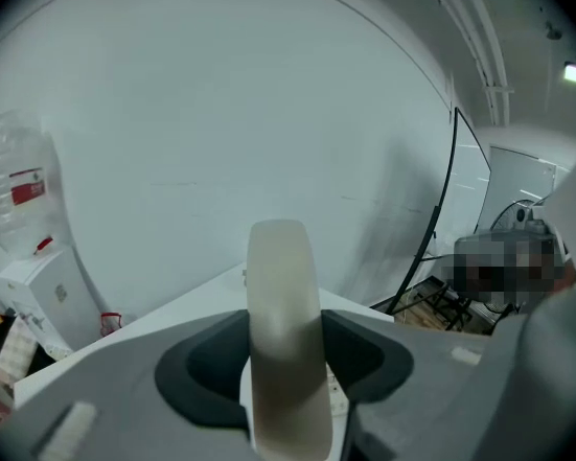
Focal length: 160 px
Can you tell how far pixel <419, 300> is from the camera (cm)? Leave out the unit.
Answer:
106.1
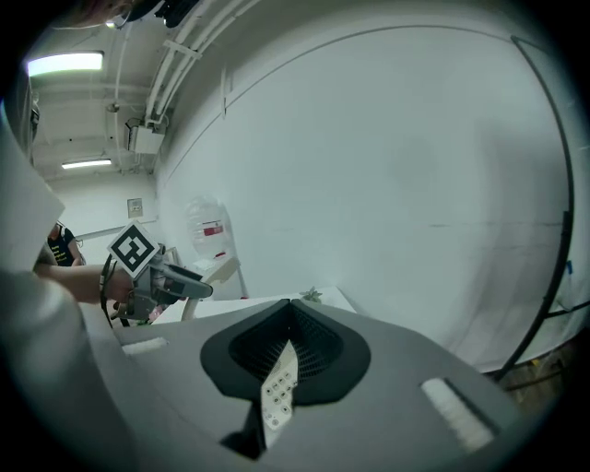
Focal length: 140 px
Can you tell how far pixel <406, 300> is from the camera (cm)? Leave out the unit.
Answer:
48.6
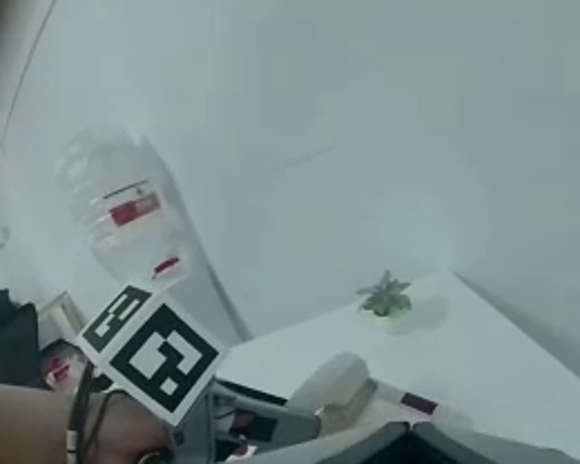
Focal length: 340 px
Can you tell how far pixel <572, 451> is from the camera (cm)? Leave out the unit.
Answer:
19.4
